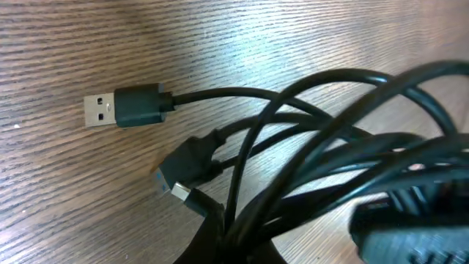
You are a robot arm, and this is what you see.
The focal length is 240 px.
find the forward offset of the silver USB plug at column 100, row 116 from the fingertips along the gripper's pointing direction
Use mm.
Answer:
20 millimeters
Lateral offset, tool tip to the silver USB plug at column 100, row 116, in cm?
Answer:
5.5 centimeters to the left
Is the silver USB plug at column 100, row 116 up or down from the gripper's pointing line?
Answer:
up
